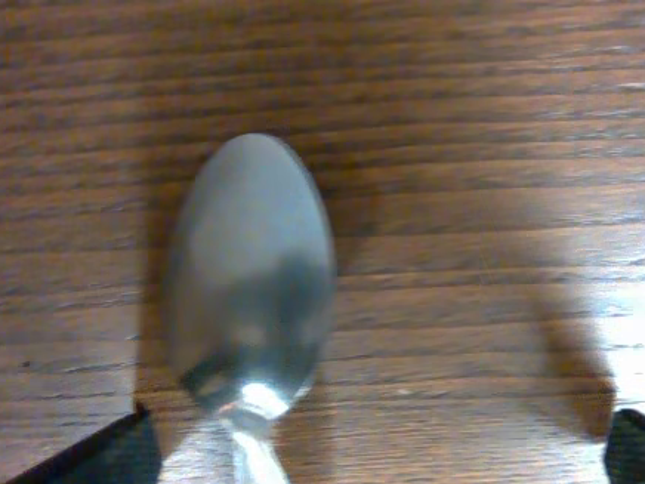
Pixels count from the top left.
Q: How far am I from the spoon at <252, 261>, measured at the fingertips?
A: About 4.4 centimetres.
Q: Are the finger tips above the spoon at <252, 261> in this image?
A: No.
